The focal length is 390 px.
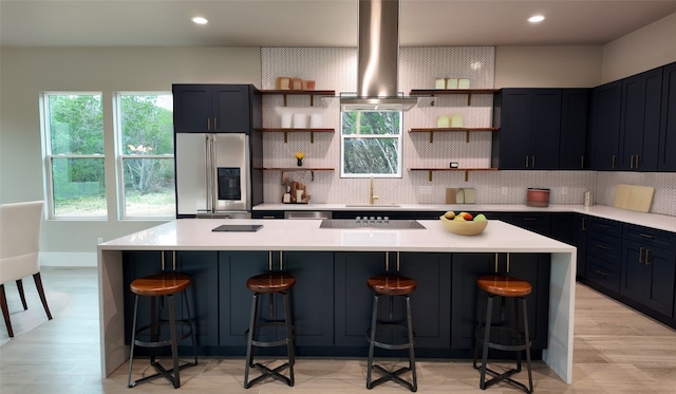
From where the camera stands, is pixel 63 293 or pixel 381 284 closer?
pixel 381 284

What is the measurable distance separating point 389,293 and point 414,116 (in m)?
3.36

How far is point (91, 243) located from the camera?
5445 mm

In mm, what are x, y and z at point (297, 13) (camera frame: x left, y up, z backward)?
(417, 1883, -3965)

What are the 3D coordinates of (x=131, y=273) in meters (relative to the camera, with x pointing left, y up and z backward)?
(1.47, -0.54, -2.76)

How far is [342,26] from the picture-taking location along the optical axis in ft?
14.3

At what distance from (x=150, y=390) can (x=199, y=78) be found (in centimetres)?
401

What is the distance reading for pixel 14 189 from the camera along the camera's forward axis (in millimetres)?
5352

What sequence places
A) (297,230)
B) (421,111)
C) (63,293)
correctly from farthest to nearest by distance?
1. (421,111)
2. (63,293)
3. (297,230)

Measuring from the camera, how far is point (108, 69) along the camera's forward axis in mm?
5242

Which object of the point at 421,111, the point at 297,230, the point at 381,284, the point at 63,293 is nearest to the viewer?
the point at 381,284

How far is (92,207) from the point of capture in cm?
549

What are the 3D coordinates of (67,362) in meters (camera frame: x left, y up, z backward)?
(1.93, -1.18, -2.76)

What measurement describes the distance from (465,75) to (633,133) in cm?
201

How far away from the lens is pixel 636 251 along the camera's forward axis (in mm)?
3721

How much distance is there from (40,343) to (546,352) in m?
3.86

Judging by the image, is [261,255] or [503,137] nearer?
[261,255]

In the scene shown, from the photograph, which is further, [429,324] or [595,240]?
[595,240]

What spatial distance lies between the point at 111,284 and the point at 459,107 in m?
4.44

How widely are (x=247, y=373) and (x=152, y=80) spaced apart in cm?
431

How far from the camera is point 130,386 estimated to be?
2.44m

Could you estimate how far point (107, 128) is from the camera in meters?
5.29

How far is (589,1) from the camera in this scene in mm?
3666
